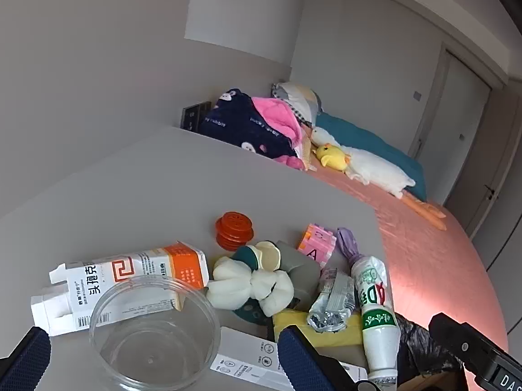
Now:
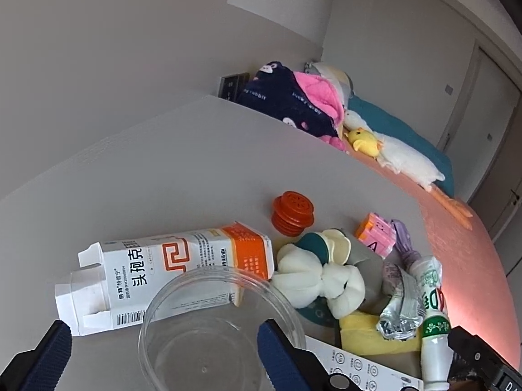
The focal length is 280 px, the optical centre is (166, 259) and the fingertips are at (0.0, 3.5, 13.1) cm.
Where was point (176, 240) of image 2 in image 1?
[123, 258]
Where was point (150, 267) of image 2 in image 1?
[102, 279]
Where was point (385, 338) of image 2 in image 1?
[318, 331]
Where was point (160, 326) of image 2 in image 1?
[115, 328]
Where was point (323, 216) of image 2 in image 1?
[267, 231]
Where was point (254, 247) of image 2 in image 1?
[190, 261]
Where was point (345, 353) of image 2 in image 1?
[273, 344]
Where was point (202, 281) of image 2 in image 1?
[142, 289]
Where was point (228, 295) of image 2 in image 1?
[169, 301]
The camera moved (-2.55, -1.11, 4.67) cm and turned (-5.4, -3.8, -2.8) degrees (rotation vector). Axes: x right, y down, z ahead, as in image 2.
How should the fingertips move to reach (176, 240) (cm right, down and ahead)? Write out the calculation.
Match in image 1: (123, 258)
Lens distortion: small
Without the rotation = (123, 258) rotated by (5.4, 3.8, 2.8) degrees = (142, 230)
Disparity in x = 142 - 176 = -34 px
Pixels from centre = 142 - 166 = -24 px
Depth = (focal length × move right - pixels from centre × move ahead) / disparity = (280 × (-2.55) - (-24) × 4.67) / (-34) = (-714 - (-112.08)) / (-34) = -601.92 / (-34) = 17.7 cm
Right of the camera = (x - centre x) × depth / focal length = (176 - 166) × 17.7 / 280 = 0.6 cm
Down from the camera = (y - centre y) × depth / focal length = (240 - 259) × 17.7 / 280 = -1.2 cm
From the fingertips = (right, down, depth) - fingertips = (0.6, -1.2, 17.7) - (0.0, 3.5, 13.1) = (0.6, -4.7, 4.6) cm
Would closing now pinch that exact spot? no
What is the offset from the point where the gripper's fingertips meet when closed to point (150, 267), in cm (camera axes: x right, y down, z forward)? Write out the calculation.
Match in image 1: (102, 279)
Lens distortion: small
Without the rotation = (102, 279) rotated by (5.4, 3.8, 2.8) degrees = (121, 250)
Disparity in x = 121 - 150 = -29 px
Pixels from centre = 121 - 166 = -45 px
Depth = (focal length × move right - pixels from centre × move ahead) / disparity = (280 × (-2.55) - (-45) × 4.67) / (-29) = (-714 - (-210.15)) / (-29) = -503.85 / (-29) = 17.4 cm
Right of the camera = (x - centre x) × depth / focal length = (150 - 166) × 17.4 / 280 = -1.0 cm
Down from the camera = (y - centre y) × depth / focal length = (267 - 259) × 17.4 / 280 = 0.5 cm
From the fingertips = (right, down, depth) - fingertips = (-1.0, 0.5, 17.4) - (0.0, 3.5, 13.1) = (-1.0, -3.0, 4.3) cm
Would closing now pinch that exact spot? no
